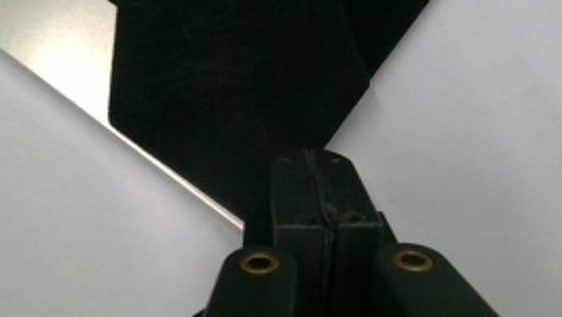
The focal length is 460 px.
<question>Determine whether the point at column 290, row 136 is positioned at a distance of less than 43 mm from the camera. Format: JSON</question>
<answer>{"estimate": false}</answer>
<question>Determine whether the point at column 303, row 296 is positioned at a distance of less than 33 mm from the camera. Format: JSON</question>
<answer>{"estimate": false}</answer>
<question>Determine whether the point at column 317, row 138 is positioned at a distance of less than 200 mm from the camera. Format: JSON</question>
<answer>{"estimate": true}</answer>
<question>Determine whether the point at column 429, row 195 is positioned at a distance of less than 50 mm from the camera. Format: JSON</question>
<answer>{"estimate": false}</answer>
